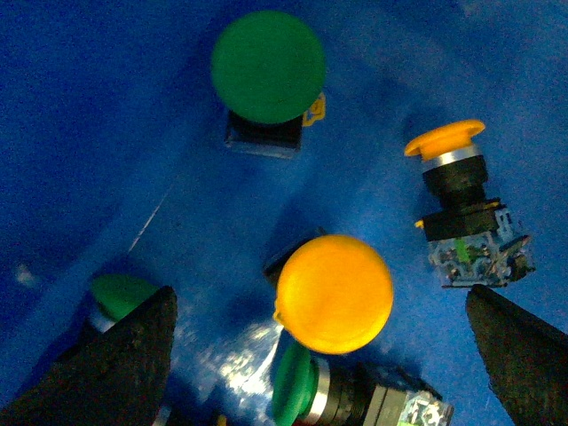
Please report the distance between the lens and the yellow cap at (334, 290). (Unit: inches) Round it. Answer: 4 in
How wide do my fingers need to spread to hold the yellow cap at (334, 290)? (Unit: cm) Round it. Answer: 4 cm
